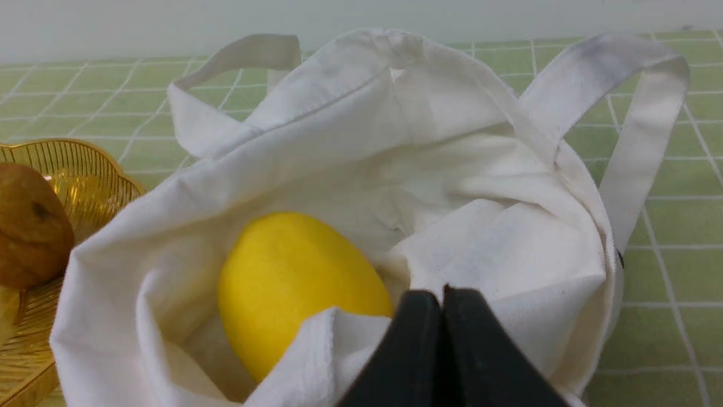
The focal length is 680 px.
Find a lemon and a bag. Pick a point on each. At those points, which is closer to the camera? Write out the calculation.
Lemon: at (295, 273), depth ≈ 27.2 cm
Bag: at (392, 144), depth ≈ 35.6 cm
Compare the depths: 27.2 < 35.6
Closer: lemon
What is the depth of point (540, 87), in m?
0.29
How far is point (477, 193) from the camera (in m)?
0.36
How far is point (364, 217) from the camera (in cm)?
36.1
